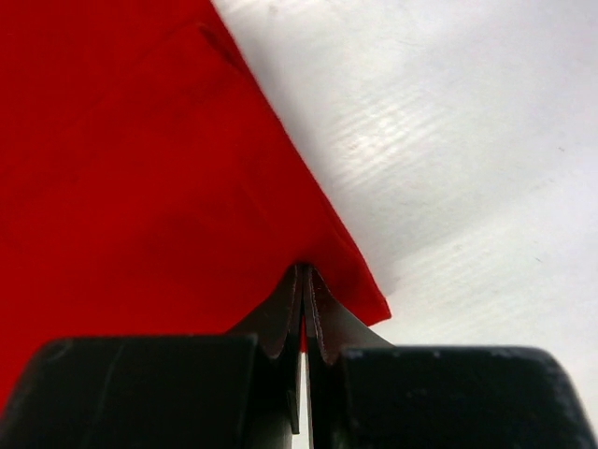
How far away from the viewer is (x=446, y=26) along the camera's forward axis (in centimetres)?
11.6

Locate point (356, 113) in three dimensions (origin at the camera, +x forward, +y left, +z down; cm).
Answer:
(12.6, -1.7, -4.0)

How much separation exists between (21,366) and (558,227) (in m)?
0.246

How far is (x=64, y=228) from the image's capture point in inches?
5.50

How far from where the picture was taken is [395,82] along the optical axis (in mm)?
123

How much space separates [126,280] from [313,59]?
11.2 centimetres

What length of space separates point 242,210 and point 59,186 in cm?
6.7

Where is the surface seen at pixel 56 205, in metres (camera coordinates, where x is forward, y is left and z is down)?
(0.136, 0.093, -0.009)

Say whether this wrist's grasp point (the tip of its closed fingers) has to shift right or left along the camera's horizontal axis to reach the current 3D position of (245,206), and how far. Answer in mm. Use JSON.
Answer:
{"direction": "left", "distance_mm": 21}

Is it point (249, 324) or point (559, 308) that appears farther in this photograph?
point (559, 308)

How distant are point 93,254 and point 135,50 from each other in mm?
79

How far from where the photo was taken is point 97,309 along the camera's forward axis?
0.156 m

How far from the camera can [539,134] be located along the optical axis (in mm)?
133

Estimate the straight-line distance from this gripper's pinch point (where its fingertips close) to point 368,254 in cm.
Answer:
2.8

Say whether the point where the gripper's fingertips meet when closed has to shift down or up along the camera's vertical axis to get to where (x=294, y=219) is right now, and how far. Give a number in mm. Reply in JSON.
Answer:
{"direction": "up", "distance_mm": 22}

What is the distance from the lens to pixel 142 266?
0.484 ft

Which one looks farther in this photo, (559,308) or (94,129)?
(559,308)

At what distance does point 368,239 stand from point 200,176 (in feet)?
0.226

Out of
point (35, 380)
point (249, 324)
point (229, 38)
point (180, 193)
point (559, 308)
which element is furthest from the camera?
point (559, 308)

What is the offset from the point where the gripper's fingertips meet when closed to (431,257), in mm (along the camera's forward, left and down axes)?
(4, -53, -7)

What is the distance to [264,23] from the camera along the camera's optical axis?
0.113 meters

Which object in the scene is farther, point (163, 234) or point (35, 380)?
point (163, 234)

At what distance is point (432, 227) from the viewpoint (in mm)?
147

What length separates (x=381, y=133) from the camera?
0.426 feet

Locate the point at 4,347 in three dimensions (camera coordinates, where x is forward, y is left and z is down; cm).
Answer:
(16.3, 13.6, 5.3)

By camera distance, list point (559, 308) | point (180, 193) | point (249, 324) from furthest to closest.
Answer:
point (559, 308) → point (180, 193) → point (249, 324)
